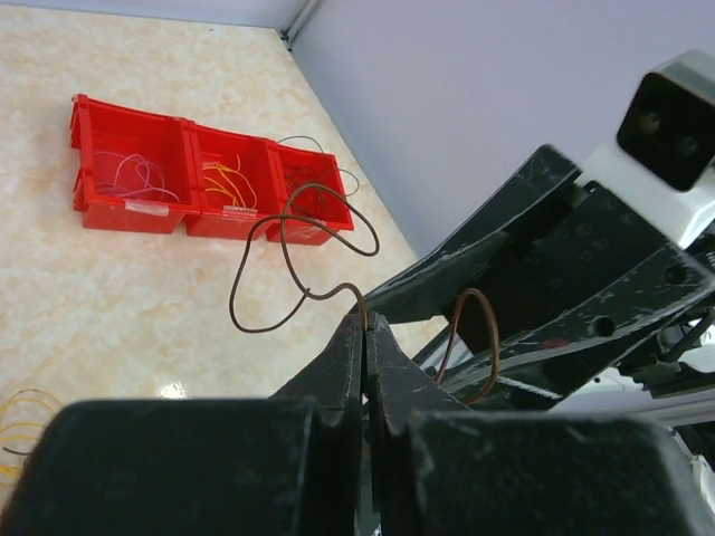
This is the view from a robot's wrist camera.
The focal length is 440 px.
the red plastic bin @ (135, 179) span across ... 119mm
